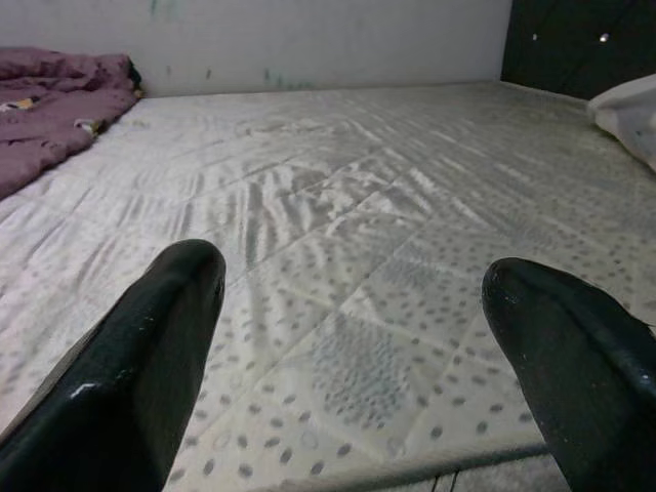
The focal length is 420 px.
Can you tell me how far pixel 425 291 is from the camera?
359mm

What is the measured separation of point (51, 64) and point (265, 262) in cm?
114.5

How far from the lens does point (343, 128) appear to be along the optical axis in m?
0.893

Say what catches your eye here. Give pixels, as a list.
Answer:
- white wall [306, 40]

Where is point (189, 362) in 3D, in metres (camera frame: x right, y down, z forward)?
(-0.027, 0.022, 0.079)

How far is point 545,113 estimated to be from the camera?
1.047 meters

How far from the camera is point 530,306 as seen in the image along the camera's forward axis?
0.084 metres

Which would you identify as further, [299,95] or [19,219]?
[299,95]

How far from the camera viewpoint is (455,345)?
0.299 metres

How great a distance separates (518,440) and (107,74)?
1.323 meters

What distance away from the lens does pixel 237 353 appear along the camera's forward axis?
298mm

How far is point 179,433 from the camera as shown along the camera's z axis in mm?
78

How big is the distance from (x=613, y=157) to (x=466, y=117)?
14.31 inches

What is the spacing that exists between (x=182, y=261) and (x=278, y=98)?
125.0 cm

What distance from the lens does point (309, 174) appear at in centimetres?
63.3

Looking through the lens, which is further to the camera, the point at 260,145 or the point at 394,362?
the point at 260,145

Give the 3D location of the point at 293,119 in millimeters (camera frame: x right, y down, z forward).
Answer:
(-86, -295, 980)

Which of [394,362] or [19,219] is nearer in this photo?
[394,362]
